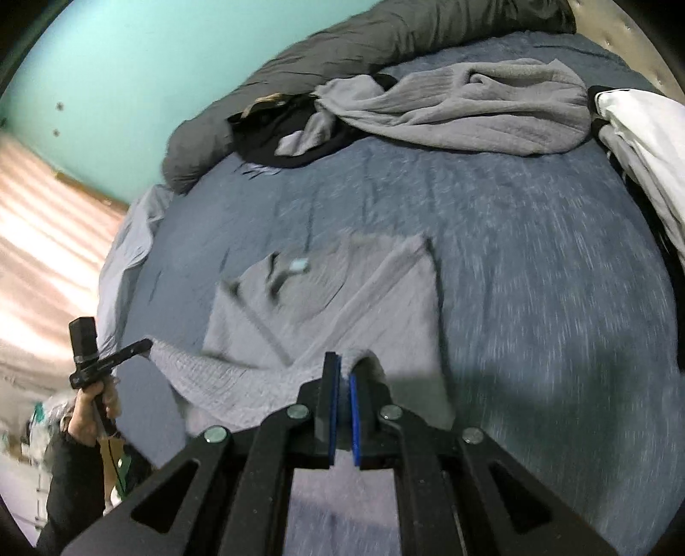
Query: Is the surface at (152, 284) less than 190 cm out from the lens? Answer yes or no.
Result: yes
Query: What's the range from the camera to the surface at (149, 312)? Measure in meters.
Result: 0.758
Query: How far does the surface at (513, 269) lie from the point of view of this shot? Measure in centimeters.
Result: 23.5
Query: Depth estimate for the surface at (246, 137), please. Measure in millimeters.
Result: 734
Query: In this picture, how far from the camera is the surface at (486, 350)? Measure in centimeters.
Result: 22.5
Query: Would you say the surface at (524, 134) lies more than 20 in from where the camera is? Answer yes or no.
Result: no
